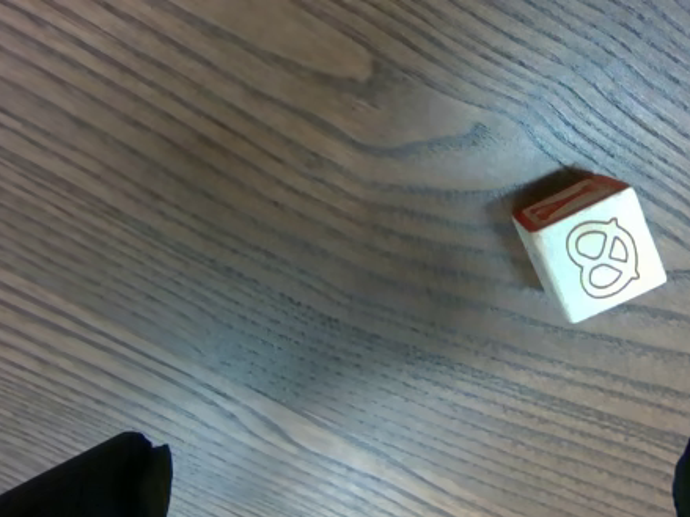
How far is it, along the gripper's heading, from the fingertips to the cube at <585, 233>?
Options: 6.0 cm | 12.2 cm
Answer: 6.0 cm
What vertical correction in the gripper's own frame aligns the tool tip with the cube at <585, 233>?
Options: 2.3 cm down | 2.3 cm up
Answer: 2.3 cm up
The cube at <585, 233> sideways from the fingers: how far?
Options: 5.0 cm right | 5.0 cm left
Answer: 5.0 cm right
